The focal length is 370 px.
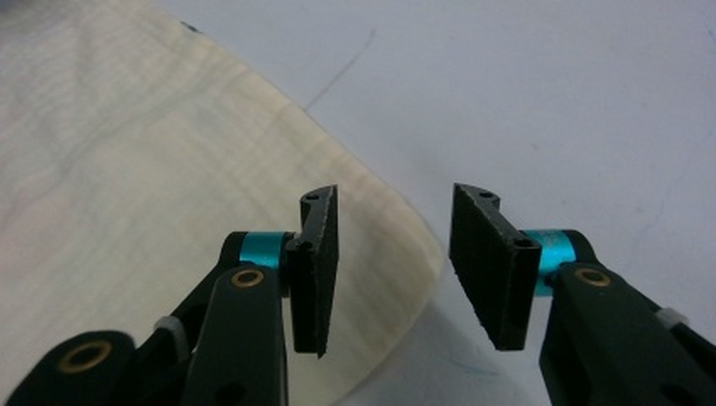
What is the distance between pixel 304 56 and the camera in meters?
0.170

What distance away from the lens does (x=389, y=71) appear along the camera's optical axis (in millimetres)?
159

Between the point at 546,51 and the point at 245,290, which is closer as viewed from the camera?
the point at 245,290

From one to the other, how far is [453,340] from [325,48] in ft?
0.444

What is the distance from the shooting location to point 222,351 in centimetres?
5.2

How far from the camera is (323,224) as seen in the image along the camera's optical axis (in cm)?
8.2

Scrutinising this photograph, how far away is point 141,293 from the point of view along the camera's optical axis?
132 mm

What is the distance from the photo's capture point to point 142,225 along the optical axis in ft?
0.471

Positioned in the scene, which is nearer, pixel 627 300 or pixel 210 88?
pixel 627 300

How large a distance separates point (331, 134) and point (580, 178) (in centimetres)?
9.3

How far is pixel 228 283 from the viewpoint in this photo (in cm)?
6.7

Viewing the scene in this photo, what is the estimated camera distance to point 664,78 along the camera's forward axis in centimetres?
14.0

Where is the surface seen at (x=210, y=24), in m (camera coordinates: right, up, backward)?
(-0.076, 0.092, -0.188)

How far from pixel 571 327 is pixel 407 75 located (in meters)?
0.123

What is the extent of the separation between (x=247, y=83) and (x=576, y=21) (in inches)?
5.80

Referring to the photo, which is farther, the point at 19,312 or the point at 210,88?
the point at 210,88

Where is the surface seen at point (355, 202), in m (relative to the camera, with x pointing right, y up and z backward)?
(-0.001, 0.000, -0.136)

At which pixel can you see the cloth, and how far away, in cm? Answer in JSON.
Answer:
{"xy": [154, 142], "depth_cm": 16.0}
